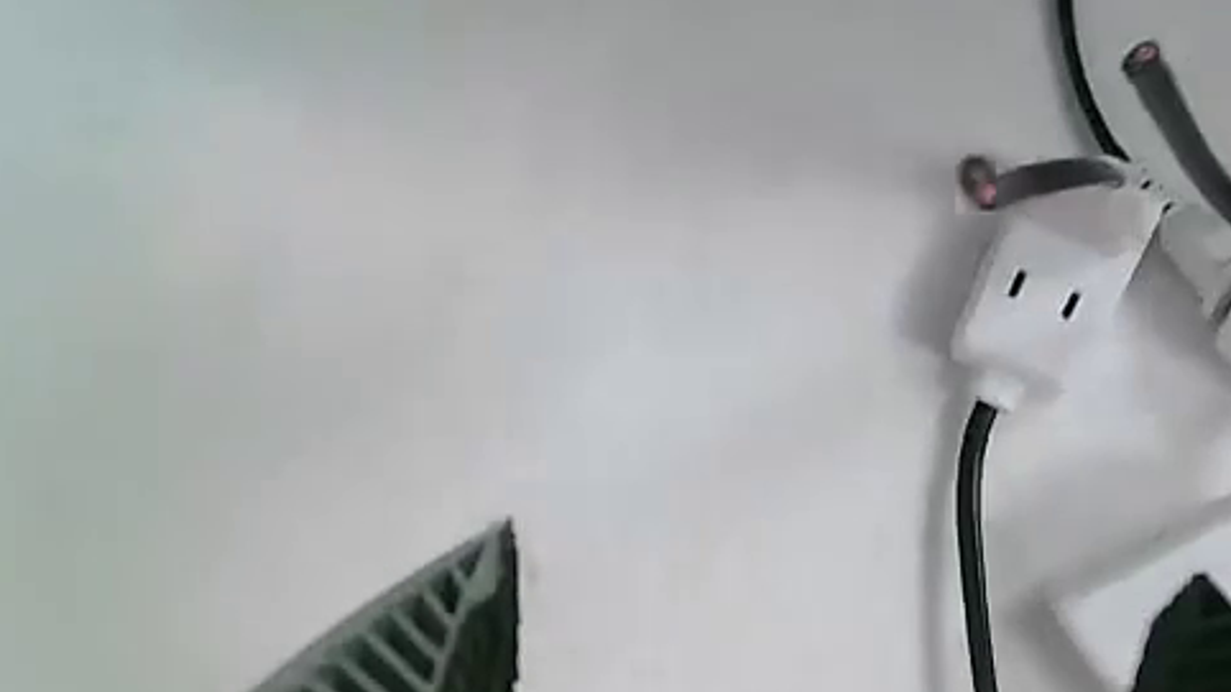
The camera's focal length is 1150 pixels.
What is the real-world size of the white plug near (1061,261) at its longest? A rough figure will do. About 6 cm
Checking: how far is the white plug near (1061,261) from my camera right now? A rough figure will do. About 25 cm
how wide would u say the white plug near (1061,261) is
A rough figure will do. About 3 cm
